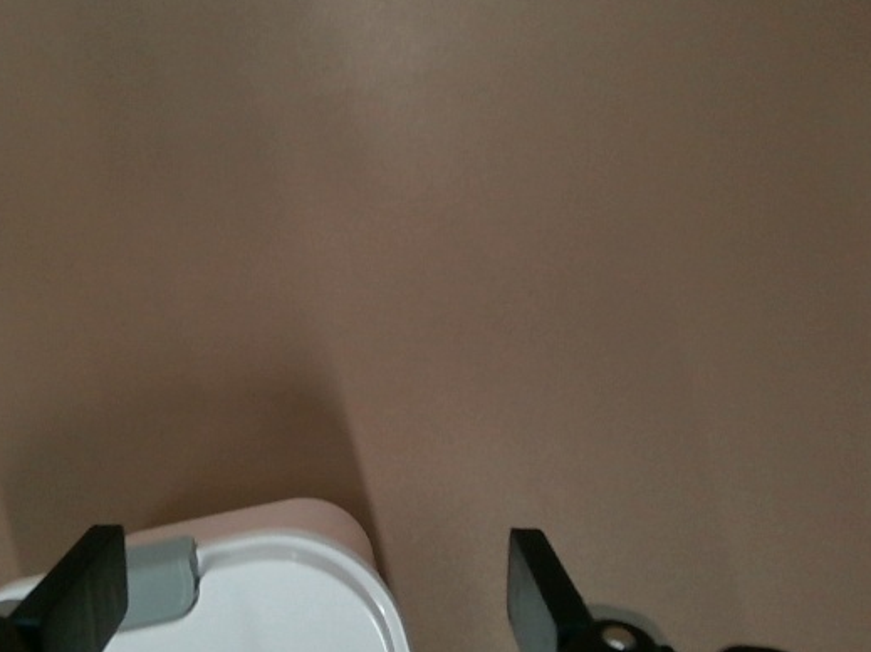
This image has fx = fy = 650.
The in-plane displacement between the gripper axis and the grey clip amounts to 3 in left and 3 in down.
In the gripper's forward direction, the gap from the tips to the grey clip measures 5 in.
